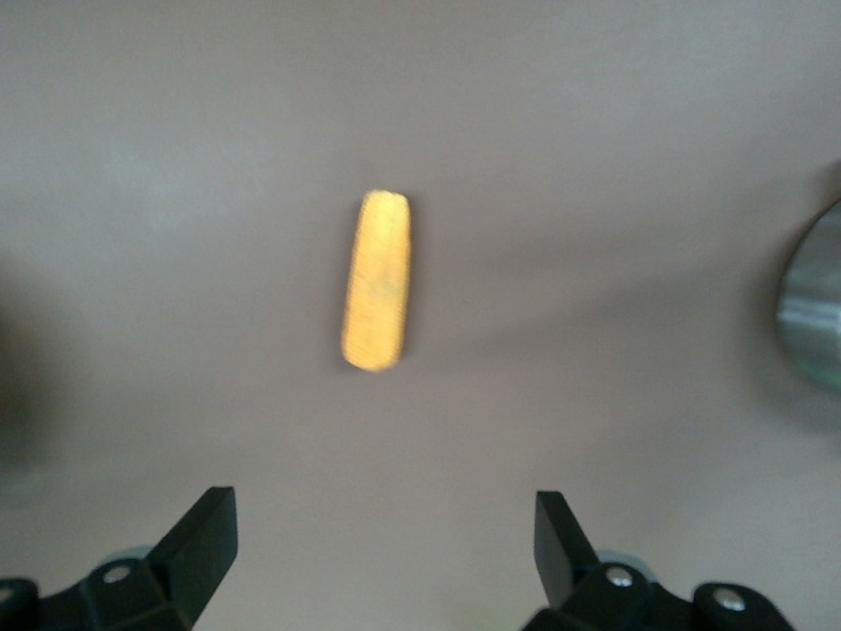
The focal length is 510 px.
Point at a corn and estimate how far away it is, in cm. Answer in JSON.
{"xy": [377, 279], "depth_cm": 43.2}
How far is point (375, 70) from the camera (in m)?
0.432
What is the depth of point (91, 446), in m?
0.492
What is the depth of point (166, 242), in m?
0.453
